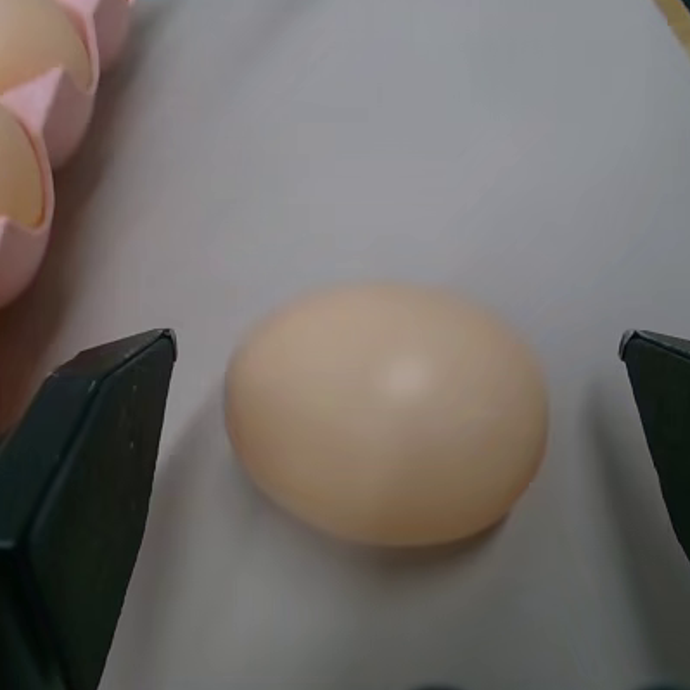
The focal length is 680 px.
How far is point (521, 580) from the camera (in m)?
0.097
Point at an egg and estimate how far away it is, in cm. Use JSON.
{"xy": [388, 415], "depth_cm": 8.1}
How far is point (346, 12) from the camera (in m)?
0.193
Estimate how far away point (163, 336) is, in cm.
10.0
